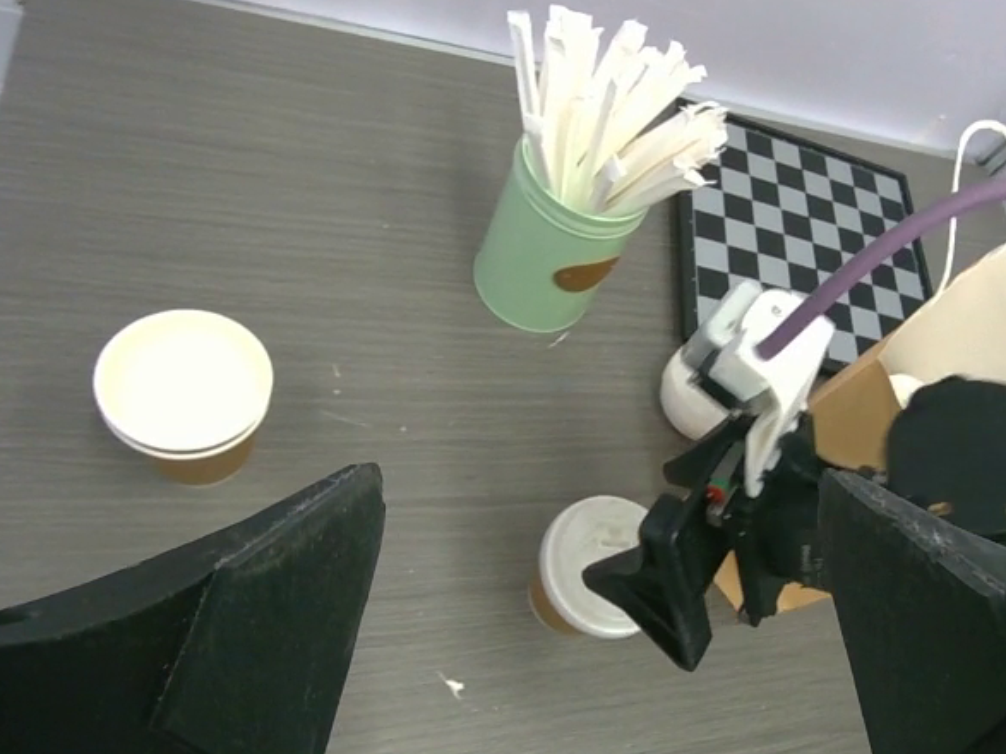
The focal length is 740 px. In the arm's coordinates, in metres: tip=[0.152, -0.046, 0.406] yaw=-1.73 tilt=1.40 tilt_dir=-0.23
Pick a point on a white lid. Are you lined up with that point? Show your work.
White lid: pixel (185, 367)
Going straight down, the gripper lands at: (381, 708)
Error right in the picture ≈ -0.143 m
Error up in the picture ≈ 0.161 m
Picture right, in the arm's axes = (cos(yaw), sin(yaw)) = (cos(-1.73), sin(-1.73)) = (-0.159, -0.987)
Picture up, in the arm's axes = (-sin(yaw), cos(yaw)) = (0.987, -0.159)
Move = error right · picture right + error up · picture up = -0.143 · (-0.159, -0.987) + 0.161 · (0.987, -0.159) = (0.182, 0.116) m
Target = tip + move = (0.152, -0.046) + (0.182, 0.116) = (0.334, 0.070) m
Length of the move = √(0.182² + 0.116²) = 0.216 m
Lined up (within 0.02 m)? 0.216 ≥ 0.02, so no
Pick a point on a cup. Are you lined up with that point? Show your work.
Cup: pixel (549, 254)
Going straight down, the gripper lands at: (381, 708)
Error right in the picture ≈ 0.064 m
Error up in the picture ≈ 0.305 m
Picture right, in the arm's axes = (cos(yaw), sin(yaw)) = (cos(-1.73), sin(-1.73)) = (-0.159, -0.987)
Picture up, in the arm's axes = (-sin(yaw), cos(yaw)) = (0.987, -0.159)
Move = error right · picture right + error up · picture up = 0.064 · (-0.159, -0.987) + 0.305 · (0.987, -0.159) = (0.291, -0.112) m
Target = tip + move = (0.152, -0.046) + (0.291, -0.112) = (0.443, -0.158) m
Length of the move = √(0.291² + (-0.112)²) = 0.312 m
Lined up (within 0.02 m)? 0.312 ≥ 0.02, so no
